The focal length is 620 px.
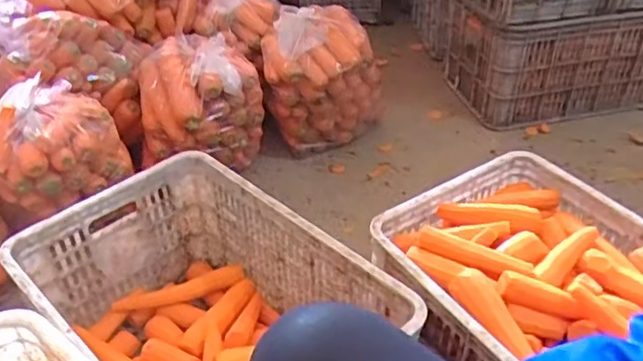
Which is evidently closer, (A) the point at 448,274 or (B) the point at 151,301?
(A) the point at 448,274

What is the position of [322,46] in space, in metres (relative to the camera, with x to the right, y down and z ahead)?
(0.003, -0.308, 1.422)

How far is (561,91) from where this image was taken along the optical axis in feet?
5.08

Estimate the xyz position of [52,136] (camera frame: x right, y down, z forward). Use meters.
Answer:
(-0.486, -0.080, 1.110)

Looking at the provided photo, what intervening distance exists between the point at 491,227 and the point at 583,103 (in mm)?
898

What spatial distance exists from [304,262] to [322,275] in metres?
0.05

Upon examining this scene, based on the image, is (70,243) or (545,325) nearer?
(545,325)

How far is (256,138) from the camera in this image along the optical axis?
145.3 cm

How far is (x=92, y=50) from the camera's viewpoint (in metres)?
1.40

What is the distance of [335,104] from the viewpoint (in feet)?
4.73

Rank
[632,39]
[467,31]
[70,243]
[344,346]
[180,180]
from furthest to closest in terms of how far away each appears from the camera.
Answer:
[467,31], [632,39], [180,180], [70,243], [344,346]

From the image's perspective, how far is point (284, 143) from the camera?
1574 mm

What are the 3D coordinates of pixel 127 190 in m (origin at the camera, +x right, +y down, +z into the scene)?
(-0.318, 0.017, 1.009)

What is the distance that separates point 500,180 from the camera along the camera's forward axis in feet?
3.33

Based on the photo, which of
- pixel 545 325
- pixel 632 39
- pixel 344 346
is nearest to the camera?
pixel 344 346

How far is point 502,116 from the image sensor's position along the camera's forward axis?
1.59 m

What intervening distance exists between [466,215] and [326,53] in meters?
0.64

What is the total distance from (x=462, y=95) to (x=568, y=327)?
1.12 m

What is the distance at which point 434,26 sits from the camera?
2.01m

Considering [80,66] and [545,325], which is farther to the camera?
[80,66]

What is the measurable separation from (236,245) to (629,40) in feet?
3.55

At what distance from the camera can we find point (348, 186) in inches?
56.58

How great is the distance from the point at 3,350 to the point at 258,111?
81.2 cm
